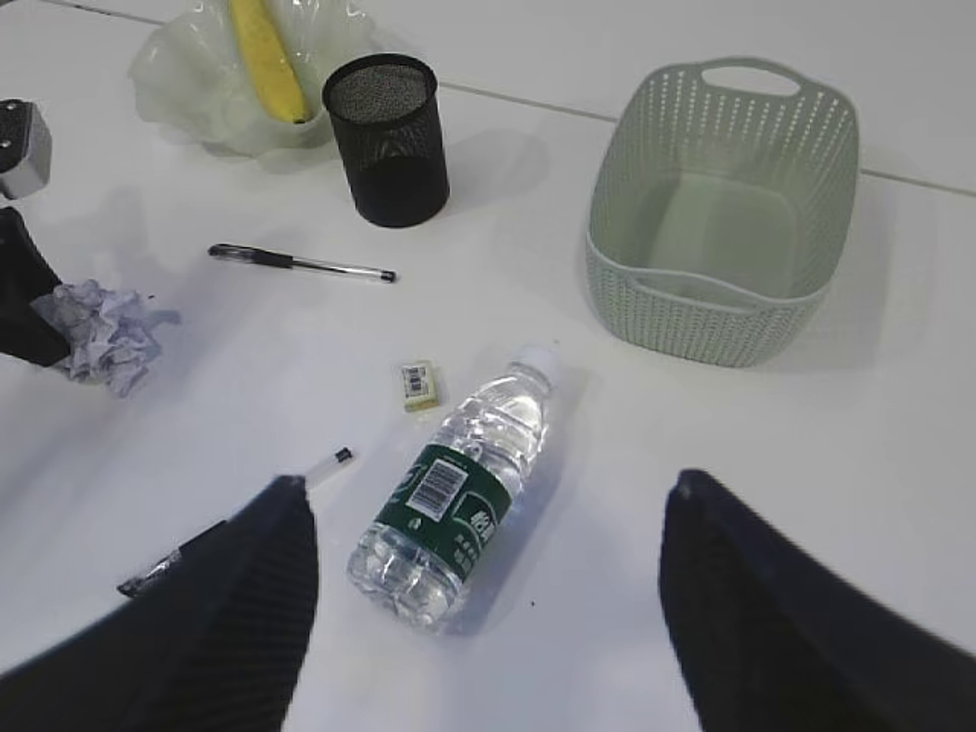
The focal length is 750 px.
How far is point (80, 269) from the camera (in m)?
0.605
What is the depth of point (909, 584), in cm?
41.2
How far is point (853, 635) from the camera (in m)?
0.074
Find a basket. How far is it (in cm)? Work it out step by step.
Location: (723, 205)
Edge pixels: (682, 355), (761, 59)
Size in pixels = sqrt((761 - 682)^2 + (355 - 59)^2) = 306 px
Physical size ≈ 22.2 cm
Distance from the camera = focal length * physical size / size in pixels = 750 * 22.2 / 306 = 54.4 cm
